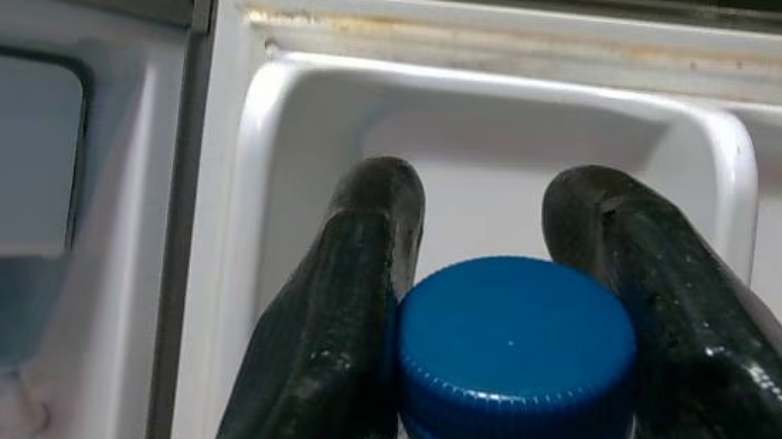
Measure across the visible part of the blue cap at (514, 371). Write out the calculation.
Physical size ≈ 2.5 cm
Edges: (401, 371), (633, 371)
Size in pixels = 633 - 401 = 232 px
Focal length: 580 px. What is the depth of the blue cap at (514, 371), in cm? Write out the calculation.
Distance from the camera = focal length * physical size / size in pixels = 580 * 2.5 / 232 = 6.2 cm
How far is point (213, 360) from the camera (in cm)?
20.0
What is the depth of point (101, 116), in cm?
29.6
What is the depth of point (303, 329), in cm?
5.8
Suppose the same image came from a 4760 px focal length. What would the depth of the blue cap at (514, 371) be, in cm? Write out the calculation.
Distance from the camera = focal length * physical size / size in pixels = 4760 * 2.5 / 232 = 51.3 cm
